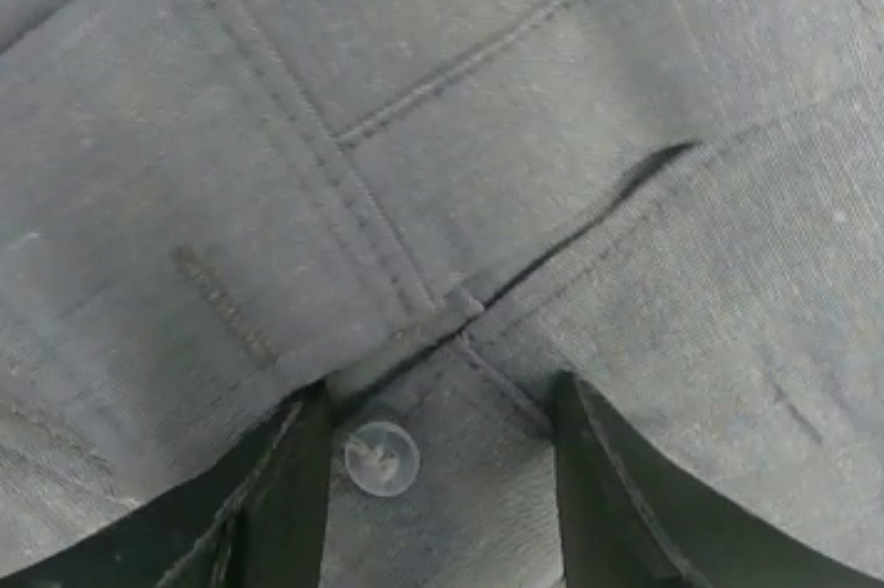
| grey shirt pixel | (140, 182) |
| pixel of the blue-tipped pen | no blue-tipped pen in view |
